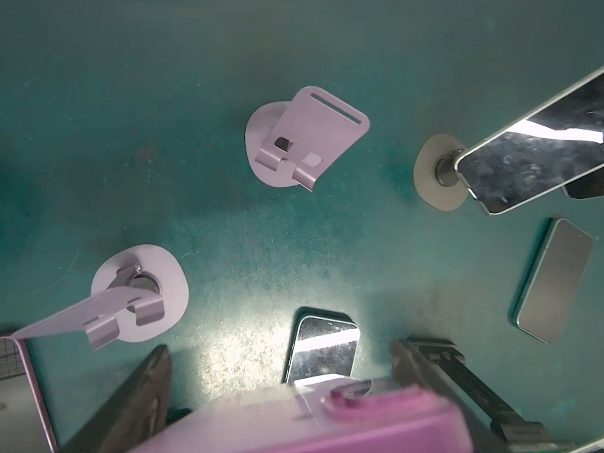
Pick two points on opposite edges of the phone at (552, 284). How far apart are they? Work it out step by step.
Physical span: about 14.8 cm
Opposite edges: (533, 336), (575, 226)
Span in the image = sqrt((575 - 533)^2 + (336 - 226)^2) = 118 px
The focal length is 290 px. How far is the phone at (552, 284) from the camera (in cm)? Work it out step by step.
Depth = focal length * physical span / span in the image = 290 * 14.8 / 118 = 36.4 cm
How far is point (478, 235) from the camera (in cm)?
36.0
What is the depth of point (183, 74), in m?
0.280
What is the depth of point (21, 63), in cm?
25.0
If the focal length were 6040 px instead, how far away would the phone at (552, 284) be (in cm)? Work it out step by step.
Depth = focal length * physical span / span in the image = 6040 * 14.8 / 118 = 757.6 cm
